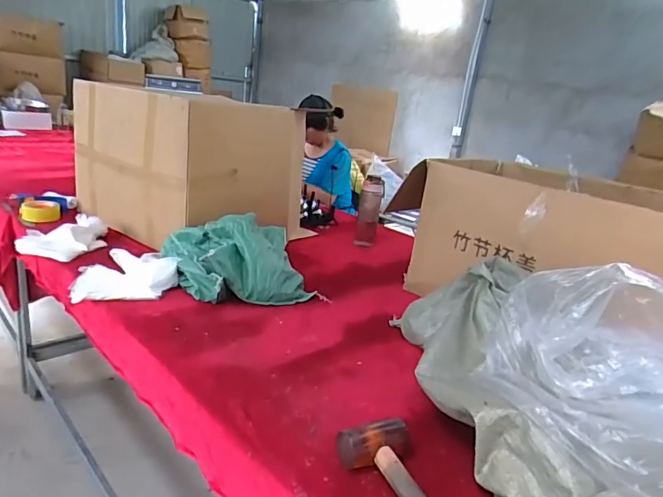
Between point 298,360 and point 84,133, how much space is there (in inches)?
46.08

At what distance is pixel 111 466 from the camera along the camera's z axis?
1.571 metres

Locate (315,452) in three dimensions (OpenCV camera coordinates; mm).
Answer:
(-24, 307, 703)

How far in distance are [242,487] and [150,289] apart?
57.8 centimetres

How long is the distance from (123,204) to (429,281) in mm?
992

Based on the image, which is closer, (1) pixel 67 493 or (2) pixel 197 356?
(2) pixel 197 356

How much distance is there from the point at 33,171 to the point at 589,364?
261.8cm

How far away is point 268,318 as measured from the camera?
111.7 cm

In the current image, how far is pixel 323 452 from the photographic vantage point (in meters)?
0.705

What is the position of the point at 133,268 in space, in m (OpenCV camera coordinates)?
(-0.504, 0.050, 1.195)

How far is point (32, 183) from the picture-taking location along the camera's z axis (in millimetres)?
2250

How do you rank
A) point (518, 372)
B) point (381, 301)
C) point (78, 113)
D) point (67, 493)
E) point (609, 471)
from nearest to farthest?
point (609, 471) → point (518, 372) → point (381, 301) → point (67, 493) → point (78, 113)

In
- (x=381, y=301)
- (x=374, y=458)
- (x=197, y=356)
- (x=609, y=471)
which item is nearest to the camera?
(x=609, y=471)

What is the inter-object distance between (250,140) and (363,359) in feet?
2.425

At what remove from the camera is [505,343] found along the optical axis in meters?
0.813

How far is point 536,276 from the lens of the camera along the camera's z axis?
0.860m

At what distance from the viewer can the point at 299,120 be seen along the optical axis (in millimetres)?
1590

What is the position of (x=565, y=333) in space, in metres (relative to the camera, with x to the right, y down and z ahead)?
(0.361, 0.131, 0.723)

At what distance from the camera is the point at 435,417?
80.1cm

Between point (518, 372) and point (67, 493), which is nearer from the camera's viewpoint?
point (518, 372)

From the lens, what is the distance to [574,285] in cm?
75.1

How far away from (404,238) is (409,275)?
528mm

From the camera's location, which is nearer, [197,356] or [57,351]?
[197,356]
